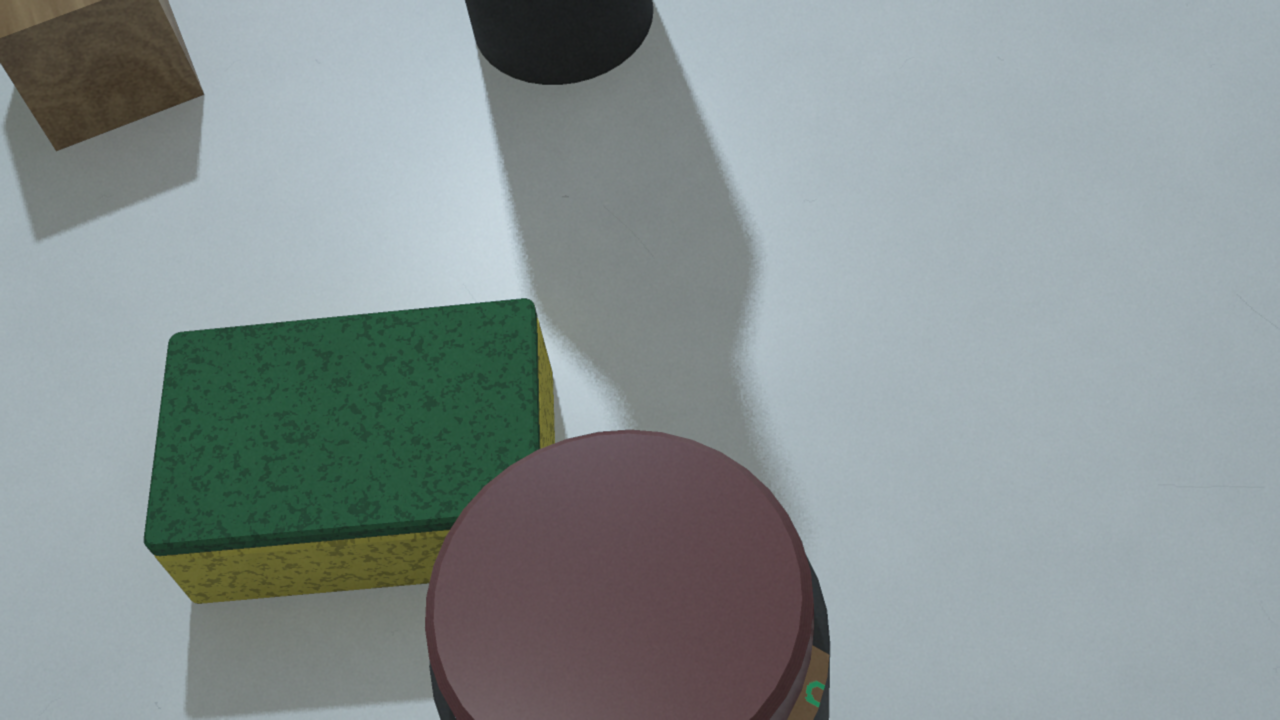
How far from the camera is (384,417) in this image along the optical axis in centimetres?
40.4

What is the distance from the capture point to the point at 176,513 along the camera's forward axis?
395 millimetres

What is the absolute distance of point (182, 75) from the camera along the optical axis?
1.672 ft

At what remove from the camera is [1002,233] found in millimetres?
461

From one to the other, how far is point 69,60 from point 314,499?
0.601 feet

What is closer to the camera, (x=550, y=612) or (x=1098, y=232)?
(x=550, y=612)

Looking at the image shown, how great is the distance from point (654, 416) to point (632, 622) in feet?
0.550

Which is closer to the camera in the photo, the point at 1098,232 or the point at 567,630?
the point at 567,630

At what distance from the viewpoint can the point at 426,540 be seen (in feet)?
1.297

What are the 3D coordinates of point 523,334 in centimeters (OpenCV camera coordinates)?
(-3.0, -0.7, 41.4)

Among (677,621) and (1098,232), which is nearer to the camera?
(677,621)

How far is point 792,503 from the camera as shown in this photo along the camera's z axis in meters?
0.421

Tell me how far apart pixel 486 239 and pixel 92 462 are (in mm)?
130

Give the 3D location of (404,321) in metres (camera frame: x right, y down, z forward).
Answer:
(-0.062, -0.010, 0.419)

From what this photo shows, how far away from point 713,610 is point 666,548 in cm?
1.5

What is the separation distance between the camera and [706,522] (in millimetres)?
283

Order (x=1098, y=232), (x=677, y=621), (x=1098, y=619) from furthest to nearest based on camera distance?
(x=1098, y=232) → (x=1098, y=619) → (x=677, y=621)

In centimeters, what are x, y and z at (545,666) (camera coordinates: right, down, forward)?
(-1.6, 5.2, 27.2)

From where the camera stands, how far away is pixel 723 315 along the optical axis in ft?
1.492

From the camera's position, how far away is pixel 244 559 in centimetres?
39.9

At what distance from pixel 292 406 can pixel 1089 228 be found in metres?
0.230

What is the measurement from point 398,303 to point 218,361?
0.066 metres

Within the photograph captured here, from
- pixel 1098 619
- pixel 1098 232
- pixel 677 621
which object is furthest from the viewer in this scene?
pixel 1098 232
